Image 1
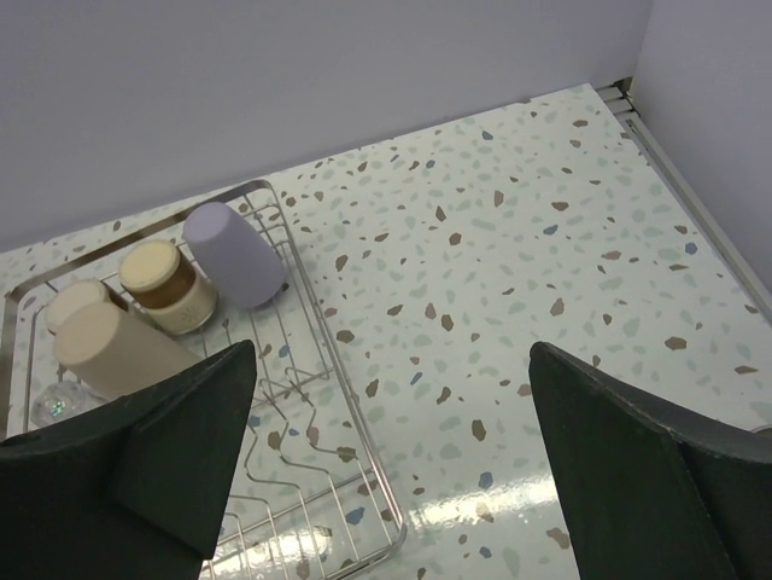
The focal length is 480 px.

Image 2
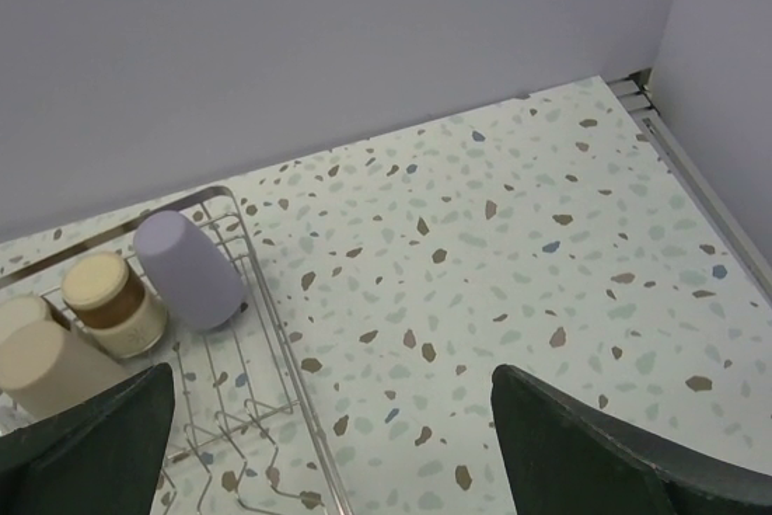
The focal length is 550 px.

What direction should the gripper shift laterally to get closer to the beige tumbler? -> left
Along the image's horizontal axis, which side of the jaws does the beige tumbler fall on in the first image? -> left
